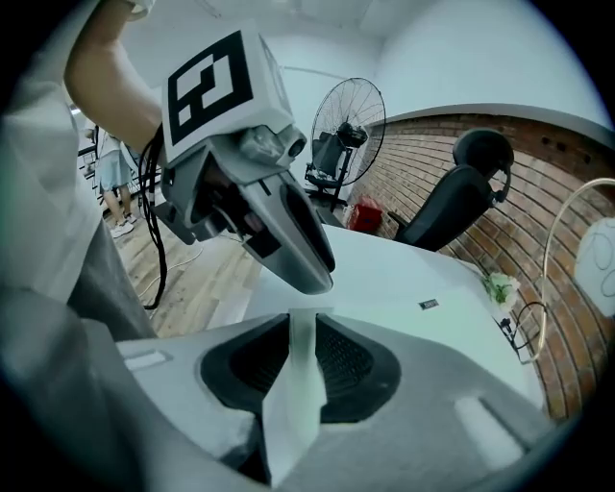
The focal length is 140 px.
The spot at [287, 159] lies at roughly 12.4cm from the camera.
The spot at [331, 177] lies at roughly 219.2cm from the camera.
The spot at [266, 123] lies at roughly 8.7cm from the camera.
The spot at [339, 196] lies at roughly 265.4cm from the camera.
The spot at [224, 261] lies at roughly 100.9cm from the camera.
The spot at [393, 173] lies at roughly 122.0cm from the camera.
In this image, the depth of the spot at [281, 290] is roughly 19.1cm.
